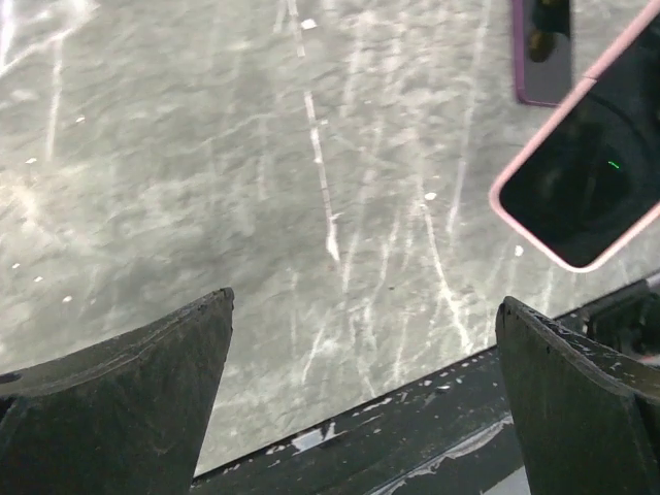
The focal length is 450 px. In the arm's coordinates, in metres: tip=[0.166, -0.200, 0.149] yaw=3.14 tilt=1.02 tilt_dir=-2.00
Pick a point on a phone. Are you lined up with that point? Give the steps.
Phone: at (607, 155)
Spot straight below the gripper: (243, 278)
Error right in the picture ≈ 0.146 m
Error up in the picture ≈ 0.067 m
Picture right, in the arm's axes = (cos(yaw), sin(yaw)) = (cos(3.14), sin(3.14)) = (-1.000, 0.002)
Picture up, in the arm's axes = (-sin(yaw), cos(yaw)) = (-0.002, -1.000)
Move = error right × picture right + error up × picture up = 0.146 × (-1.000, 0.002) + 0.067 × (-0.002, -1.000) = (-0.146, -0.067) m
Goal = tip + move = (0.166, -0.200) + (-0.146, -0.067) = (0.020, -0.267) m
Length of the move = √((-0.146)² + (-0.067)²) = 0.161 m
Lined up (within 0.02 m)? 0.161 ≥ 0.02, so no
